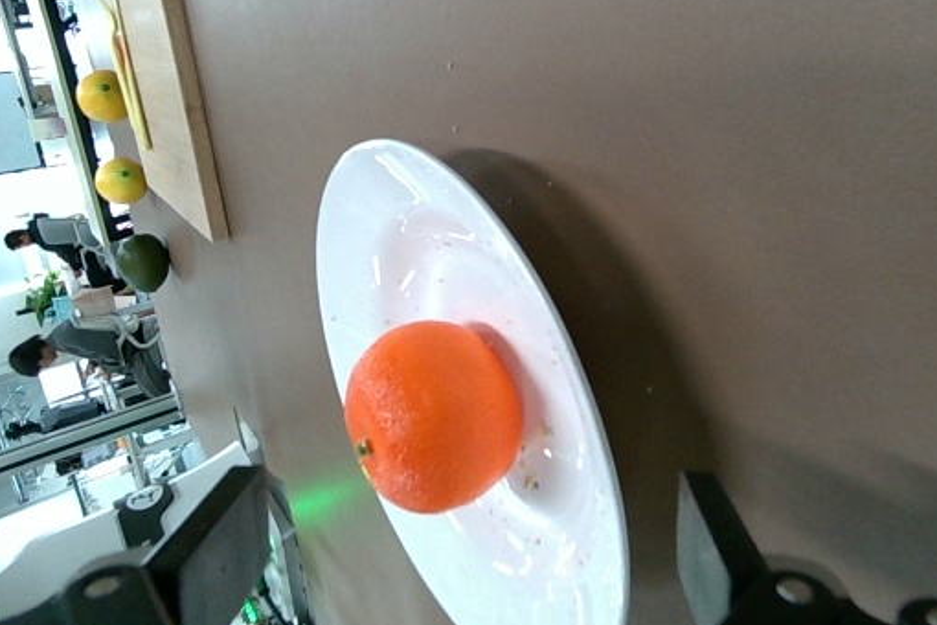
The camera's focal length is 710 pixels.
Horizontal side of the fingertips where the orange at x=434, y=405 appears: left
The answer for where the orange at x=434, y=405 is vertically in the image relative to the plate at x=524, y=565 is up.
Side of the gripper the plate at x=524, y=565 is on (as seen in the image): right
